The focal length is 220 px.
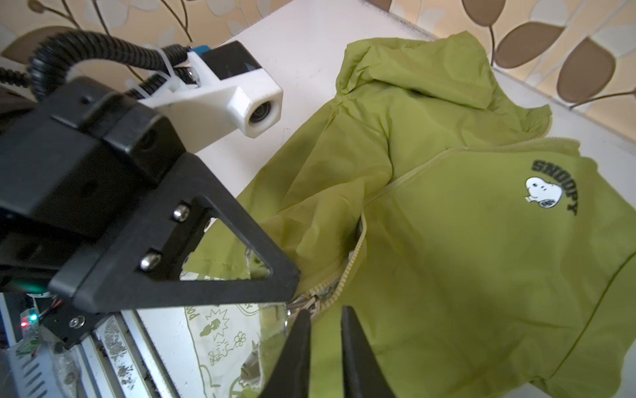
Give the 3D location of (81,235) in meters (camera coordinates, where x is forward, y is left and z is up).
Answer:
(0.079, 0.087, -0.014)

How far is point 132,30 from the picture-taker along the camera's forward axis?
44.0cm

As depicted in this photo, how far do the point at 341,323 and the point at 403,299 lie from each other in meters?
0.208

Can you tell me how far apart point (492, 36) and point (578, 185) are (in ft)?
1.208

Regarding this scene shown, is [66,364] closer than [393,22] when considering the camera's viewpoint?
Yes

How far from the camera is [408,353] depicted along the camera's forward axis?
237 millimetres

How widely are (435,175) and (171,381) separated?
39.8cm

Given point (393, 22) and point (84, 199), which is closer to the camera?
point (84, 199)

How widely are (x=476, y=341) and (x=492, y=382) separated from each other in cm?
3.2

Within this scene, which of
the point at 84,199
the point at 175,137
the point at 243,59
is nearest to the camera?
the point at 84,199

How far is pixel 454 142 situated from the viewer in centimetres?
30.6

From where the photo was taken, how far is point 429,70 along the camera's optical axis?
0.340 meters

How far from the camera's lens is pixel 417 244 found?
291 mm

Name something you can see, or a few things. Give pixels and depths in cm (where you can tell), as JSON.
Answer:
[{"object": "jacket", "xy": [448, 258], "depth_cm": 27.4}, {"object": "zipper", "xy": [351, 265]}]

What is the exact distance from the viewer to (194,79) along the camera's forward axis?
0.130 meters

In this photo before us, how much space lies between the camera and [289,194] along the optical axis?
313mm

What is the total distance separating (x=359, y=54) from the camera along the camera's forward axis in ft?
1.064

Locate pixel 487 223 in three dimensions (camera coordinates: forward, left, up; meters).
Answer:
(0.261, -0.188, -0.032)
